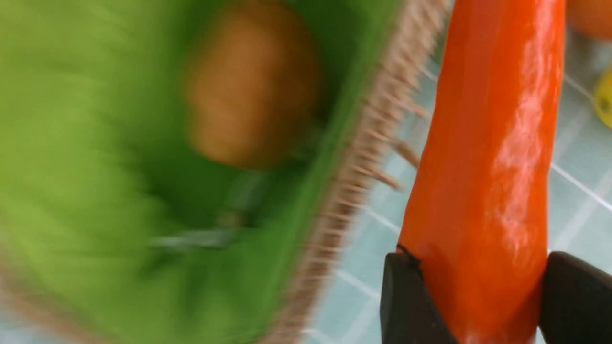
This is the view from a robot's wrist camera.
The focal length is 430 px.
Operator: Locate the blurred brown potato with one point.
Robot: [250, 85]
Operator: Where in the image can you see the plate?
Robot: not found
Operator: Find a carrot and give the pixel.
Robot: [483, 158]
